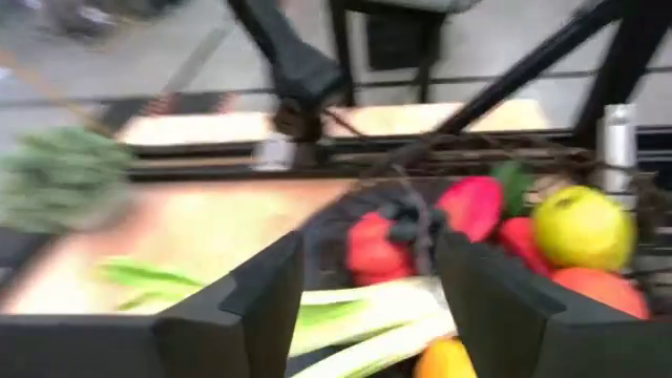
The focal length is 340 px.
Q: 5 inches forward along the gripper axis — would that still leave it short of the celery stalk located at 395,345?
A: no
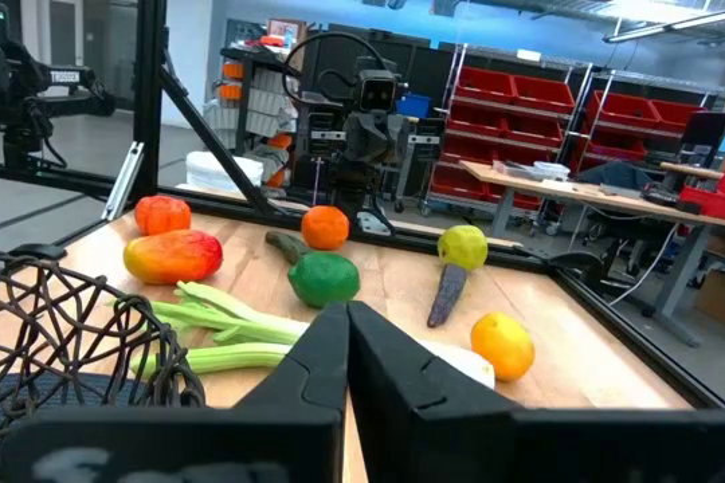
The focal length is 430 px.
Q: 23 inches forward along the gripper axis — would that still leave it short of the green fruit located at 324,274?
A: no
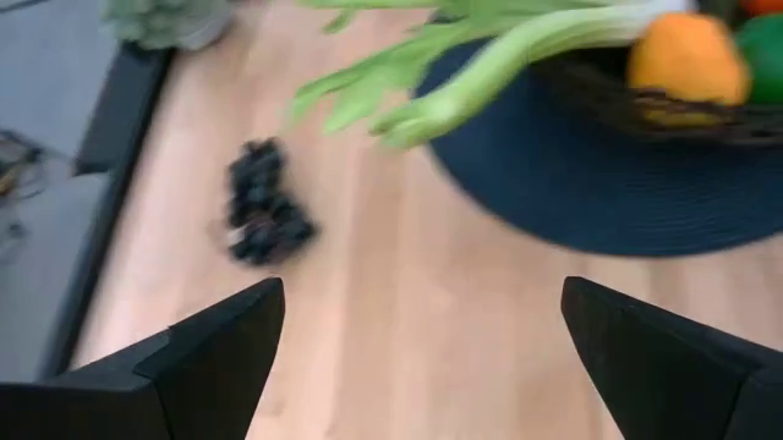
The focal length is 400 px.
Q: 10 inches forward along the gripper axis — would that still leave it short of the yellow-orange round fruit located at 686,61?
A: no
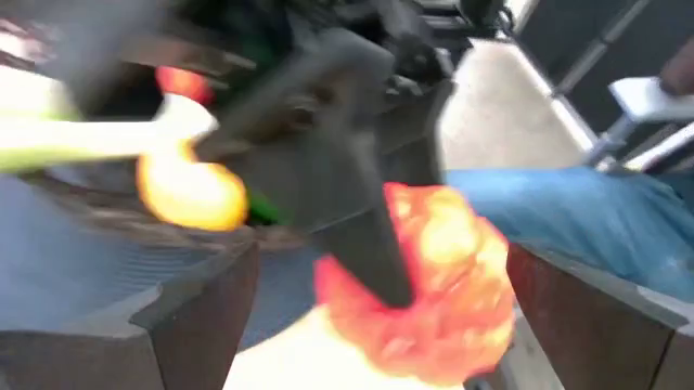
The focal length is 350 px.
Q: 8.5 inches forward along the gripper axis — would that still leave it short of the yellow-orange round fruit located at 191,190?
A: no
